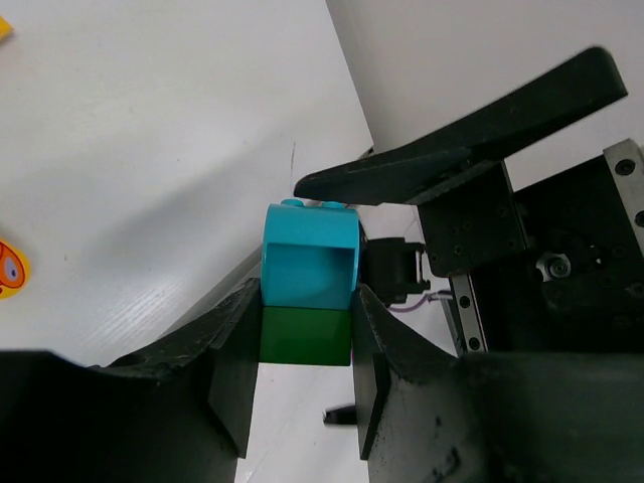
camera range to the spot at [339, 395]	61.5 cm
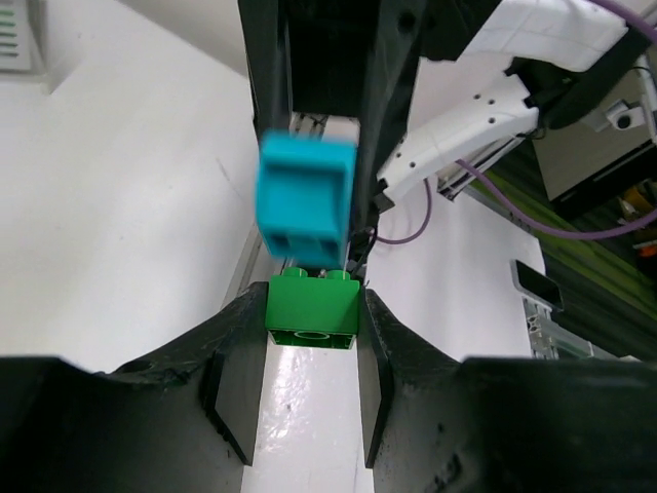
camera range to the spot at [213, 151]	60.0 cm
